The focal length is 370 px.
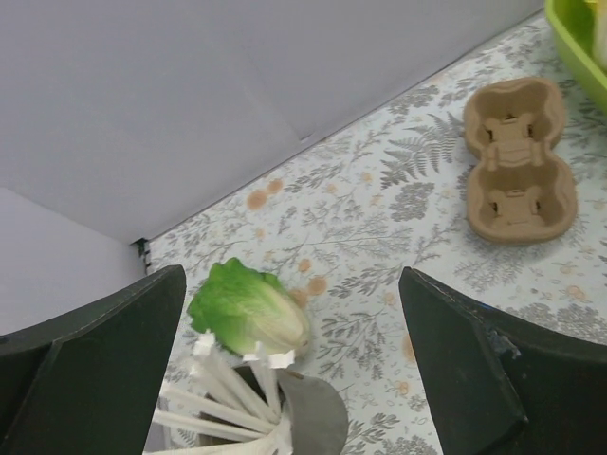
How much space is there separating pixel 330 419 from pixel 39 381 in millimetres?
393

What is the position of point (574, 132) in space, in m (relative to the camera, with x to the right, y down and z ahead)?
(0.359, -0.128, 0.475)

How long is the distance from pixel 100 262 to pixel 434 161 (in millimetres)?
576

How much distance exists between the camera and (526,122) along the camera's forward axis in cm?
47.5

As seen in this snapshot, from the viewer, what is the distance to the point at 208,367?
0.34 meters

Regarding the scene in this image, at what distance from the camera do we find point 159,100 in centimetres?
52.2

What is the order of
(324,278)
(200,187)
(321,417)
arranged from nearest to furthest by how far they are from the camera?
(321,417) < (324,278) < (200,187)

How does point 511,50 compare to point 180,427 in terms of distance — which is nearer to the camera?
point 180,427

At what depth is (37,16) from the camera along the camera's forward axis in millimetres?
402

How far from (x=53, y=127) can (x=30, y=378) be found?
0.55m

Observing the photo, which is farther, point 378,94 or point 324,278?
point 378,94

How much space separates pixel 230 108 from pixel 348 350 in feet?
1.28

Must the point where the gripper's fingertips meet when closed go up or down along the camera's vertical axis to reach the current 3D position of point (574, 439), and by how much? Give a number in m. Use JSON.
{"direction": "down", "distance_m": 0.017}

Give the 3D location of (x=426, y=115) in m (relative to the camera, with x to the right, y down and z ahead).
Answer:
(0.204, -0.181, 0.579)

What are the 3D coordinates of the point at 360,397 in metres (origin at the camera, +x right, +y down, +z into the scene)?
(0.079, 0.203, 0.451)

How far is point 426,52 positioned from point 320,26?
0.20 m

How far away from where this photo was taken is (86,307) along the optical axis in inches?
3.91

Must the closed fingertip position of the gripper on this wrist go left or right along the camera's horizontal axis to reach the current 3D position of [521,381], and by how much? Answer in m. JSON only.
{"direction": "right", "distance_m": 0.045}

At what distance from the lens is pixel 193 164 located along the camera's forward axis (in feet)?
2.07

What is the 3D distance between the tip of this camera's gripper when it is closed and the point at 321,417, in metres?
0.30

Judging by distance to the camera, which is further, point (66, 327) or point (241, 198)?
point (241, 198)

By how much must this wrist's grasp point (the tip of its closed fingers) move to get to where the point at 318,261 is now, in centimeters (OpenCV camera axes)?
(3.4, 2.7, 40.4)

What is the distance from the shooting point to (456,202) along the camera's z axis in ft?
1.65

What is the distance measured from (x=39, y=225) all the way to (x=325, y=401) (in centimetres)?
49.7

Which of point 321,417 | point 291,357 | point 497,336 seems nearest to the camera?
point 497,336

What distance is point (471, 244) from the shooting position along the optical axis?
0.47 m

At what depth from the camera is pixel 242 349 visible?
46.8 centimetres
